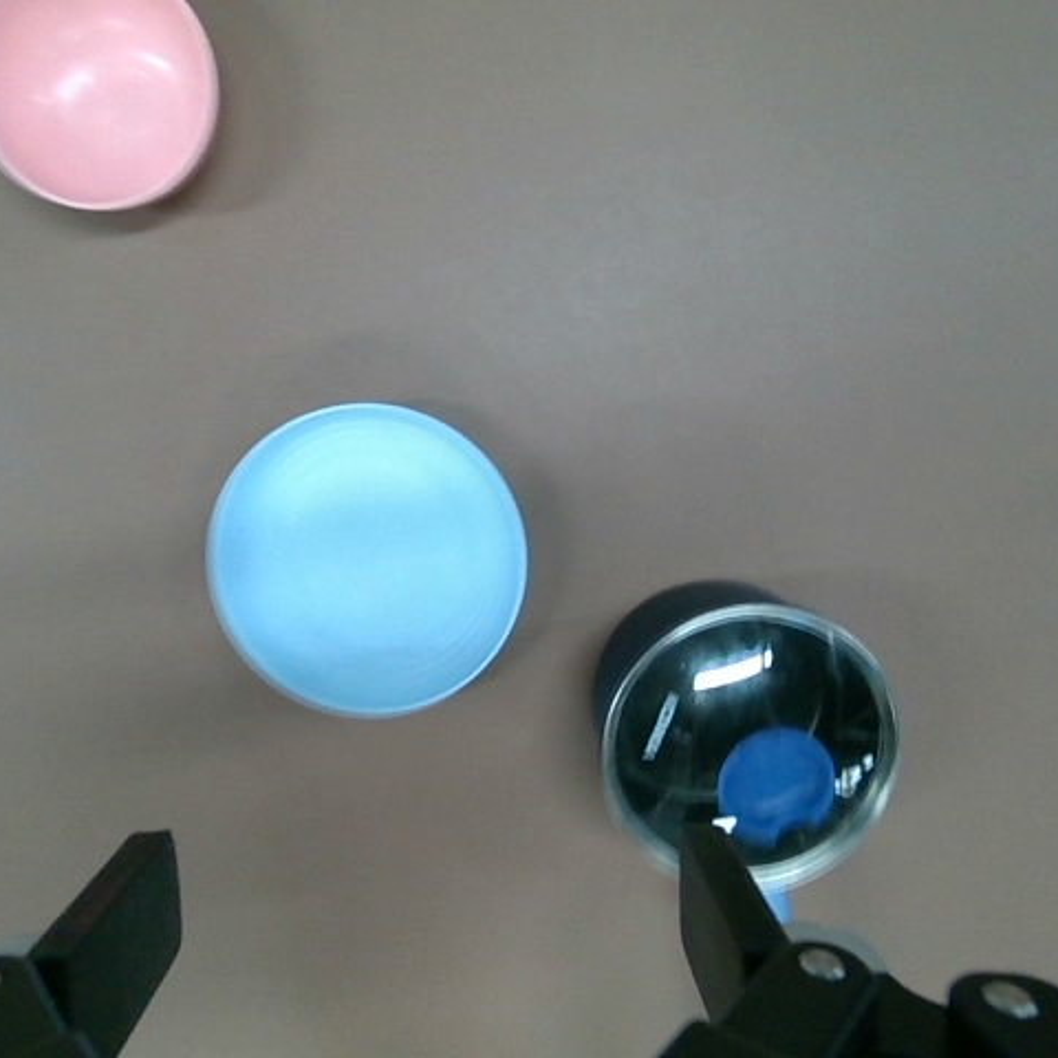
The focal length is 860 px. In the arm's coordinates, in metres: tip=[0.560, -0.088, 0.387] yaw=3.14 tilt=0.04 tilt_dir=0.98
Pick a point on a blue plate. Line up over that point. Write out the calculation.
Blue plate: pixel (364, 541)
Spot straight below the gripper: (476, 535)
Offset right in the picture ≈ -0.072 m
Offset up in the picture ≈ -0.002 m
Picture right, in the arm's axes = (cos(yaw), sin(yaw)) = (cos(3.14), sin(3.14)) = (-1.000, 0.002)
Picture up, in the arm's axes = (-sin(yaw), cos(yaw)) = (-0.002, -1.000)
Move = offset right × picture right + offset up × picture up = -0.072 × (-1.000, 0.002) + (-0.002) × (-0.002, -1.000) = (0.072, 0.002) m
Goal = tip + move = (0.560, -0.088) + (0.072, 0.002) = (0.632, -0.086) m
Length of the move = √(0.072² + 0.002²) = 0.072 m
Lined up before the move (within 0.02 m)? 0.072 ≥ 0.02, so no
